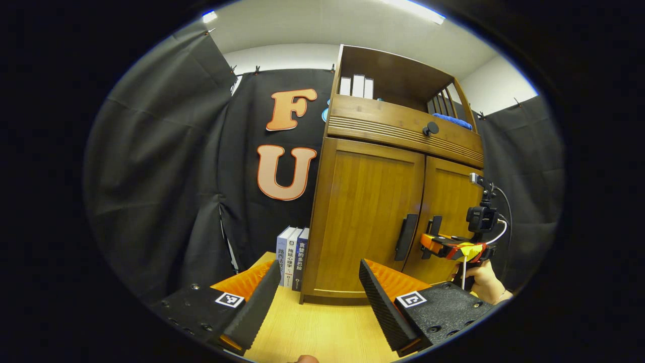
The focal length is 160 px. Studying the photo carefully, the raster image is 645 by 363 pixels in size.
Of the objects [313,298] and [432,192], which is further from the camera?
[313,298]

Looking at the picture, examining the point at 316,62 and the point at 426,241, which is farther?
the point at 316,62

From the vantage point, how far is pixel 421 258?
0.365 metres

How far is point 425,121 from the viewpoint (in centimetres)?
36.7

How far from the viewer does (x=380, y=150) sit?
0.370 metres

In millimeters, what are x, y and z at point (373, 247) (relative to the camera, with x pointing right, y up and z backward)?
(134, -187, -373)

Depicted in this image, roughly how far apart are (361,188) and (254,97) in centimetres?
93.0

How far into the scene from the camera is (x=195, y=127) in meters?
0.576

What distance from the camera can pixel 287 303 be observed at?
0.413 m

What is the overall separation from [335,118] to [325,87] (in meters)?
0.605

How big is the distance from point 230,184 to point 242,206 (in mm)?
166

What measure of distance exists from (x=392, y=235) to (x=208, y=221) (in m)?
0.873

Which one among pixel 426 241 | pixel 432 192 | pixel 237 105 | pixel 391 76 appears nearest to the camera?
pixel 426 241

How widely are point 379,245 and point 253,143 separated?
2.695 feet

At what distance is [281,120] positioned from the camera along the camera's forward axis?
79.3 cm

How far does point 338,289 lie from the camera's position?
15.11 inches

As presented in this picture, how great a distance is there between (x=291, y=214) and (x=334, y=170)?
536 mm

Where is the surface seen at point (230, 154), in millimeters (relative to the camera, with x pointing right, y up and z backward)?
(-519, 191, -796)

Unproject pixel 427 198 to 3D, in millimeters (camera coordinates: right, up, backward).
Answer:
(283, -45, -365)

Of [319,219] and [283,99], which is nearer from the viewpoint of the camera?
[319,219]

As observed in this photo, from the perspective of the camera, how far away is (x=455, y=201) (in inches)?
13.96

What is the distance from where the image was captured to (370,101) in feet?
1.257

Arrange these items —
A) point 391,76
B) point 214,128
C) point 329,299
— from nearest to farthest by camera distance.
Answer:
point 329,299 < point 391,76 < point 214,128
